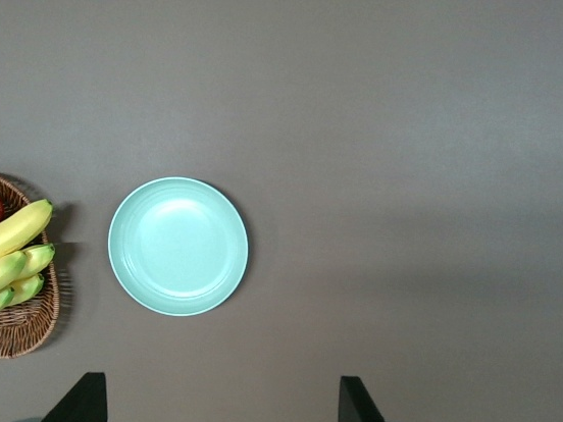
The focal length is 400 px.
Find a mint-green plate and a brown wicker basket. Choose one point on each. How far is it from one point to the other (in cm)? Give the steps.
Mint-green plate: pixel (178, 247), depth ≈ 57.9 cm
Brown wicker basket: pixel (11, 331), depth ≈ 60.8 cm
Gap in the image plane ≈ 29.6 cm
Depth gap = 60.8 - 57.9 = 2.9 cm
Straight-line distance = √(gap in the image plane² + depth gap²) = √(29.6² + 2.9²) = 29.7 cm
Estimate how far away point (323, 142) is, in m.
0.546
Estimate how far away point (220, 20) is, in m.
0.524
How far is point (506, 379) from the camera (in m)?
0.596
